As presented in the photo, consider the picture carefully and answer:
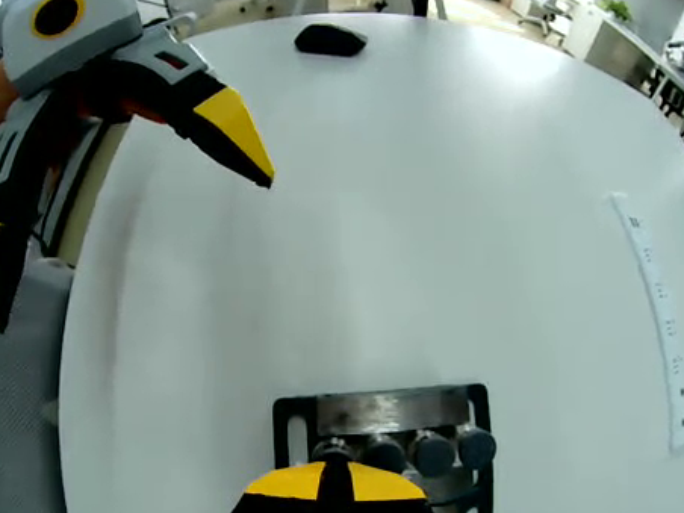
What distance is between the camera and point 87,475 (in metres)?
0.145

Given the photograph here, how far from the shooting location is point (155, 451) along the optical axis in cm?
16.2

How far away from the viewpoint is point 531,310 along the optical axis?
8.44 inches

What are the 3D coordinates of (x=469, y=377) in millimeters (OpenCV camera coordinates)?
(87, 78, 192)

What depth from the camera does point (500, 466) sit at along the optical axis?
16.2 cm

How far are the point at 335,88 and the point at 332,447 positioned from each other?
13.85 inches

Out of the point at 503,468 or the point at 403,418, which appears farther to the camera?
the point at 503,468

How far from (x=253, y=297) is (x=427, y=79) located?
0.337 m

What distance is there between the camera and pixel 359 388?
7.42 inches

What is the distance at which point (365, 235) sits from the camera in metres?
0.241

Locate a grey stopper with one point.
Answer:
[475, 445]

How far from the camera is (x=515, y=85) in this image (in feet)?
1.225

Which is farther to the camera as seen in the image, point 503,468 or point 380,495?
point 503,468

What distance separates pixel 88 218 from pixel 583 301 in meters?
1.676

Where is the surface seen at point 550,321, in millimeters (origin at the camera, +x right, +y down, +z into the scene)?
(164, 43, 211)

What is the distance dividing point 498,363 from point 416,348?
0.202 feet

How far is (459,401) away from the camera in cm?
14.4

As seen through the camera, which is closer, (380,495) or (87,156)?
(380,495)
